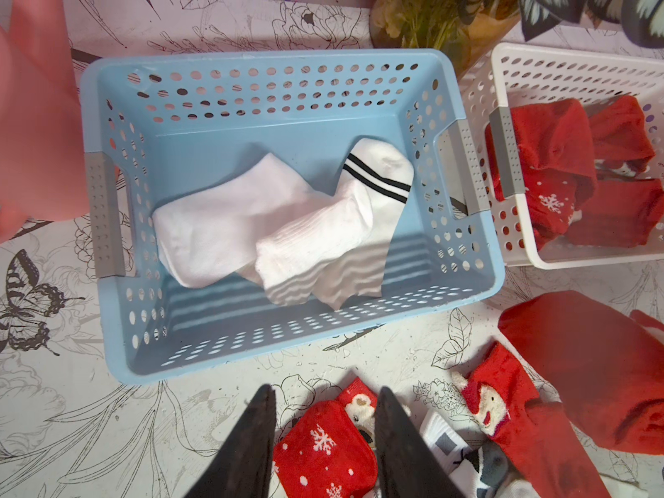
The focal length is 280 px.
Pixel (256, 470) has a depth from the camera of 0.072 m.
The picture puts pixel (436, 264) at a depth of 0.303 m.
The distance of pixel (137, 54) from pixel (503, 202) is about 0.390 m.
The direct distance between pixel (256, 470) and pixel (333, 120) works out to 0.302 m.
Measured from the camera, pixel (333, 120) is 0.308 m away.
From the viewpoint of this photo, pixel (137, 54) is 0.276 m away.
The scene depth at pixel (503, 202) is 0.273 m.
As far as I can tell, pixel (368, 472) is 0.246 m from the camera.
